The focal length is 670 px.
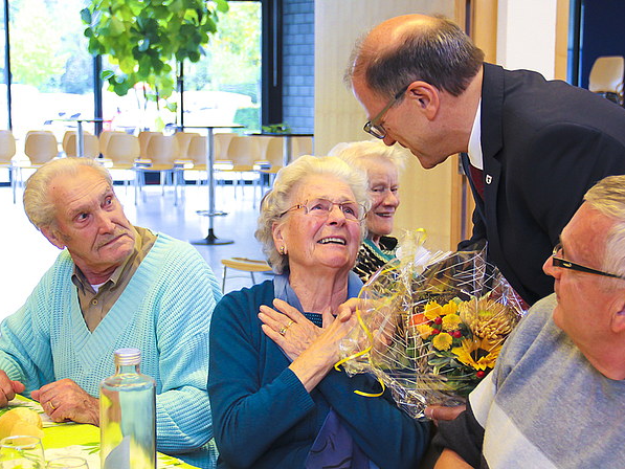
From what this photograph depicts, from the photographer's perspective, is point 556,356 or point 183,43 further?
point 183,43

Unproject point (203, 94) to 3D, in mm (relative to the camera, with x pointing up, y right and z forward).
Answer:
(3182, -2480, 15210)

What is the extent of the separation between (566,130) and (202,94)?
14.4 meters

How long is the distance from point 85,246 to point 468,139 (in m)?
1.24

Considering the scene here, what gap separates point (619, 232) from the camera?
110cm

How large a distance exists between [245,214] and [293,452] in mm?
9469

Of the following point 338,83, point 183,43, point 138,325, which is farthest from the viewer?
point 183,43

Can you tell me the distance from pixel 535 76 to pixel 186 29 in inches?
364

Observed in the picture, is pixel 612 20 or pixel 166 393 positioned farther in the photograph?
pixel 612 20

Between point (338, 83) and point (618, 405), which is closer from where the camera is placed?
point (618, 405)

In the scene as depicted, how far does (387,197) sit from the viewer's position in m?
2.89

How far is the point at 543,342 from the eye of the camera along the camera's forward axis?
131 cm

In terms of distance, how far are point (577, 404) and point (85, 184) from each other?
1629 mm

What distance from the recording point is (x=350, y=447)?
1.71 m

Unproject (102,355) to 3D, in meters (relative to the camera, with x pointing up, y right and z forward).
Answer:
(-0.37, -0.65, 2.05)

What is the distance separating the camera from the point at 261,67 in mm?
15192

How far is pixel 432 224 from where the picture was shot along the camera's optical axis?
13.5 ft

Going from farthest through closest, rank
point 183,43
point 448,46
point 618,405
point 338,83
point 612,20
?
point 183,43, point 612,20, point 338,83, point 448,46, point 618,405

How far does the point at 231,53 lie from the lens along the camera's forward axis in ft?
49.8

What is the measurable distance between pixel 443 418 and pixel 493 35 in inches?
84.6

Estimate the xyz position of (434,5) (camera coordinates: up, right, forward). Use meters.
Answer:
(1.33, 0.71, 3.90)

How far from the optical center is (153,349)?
205cm

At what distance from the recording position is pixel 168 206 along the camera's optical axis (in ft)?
37.4
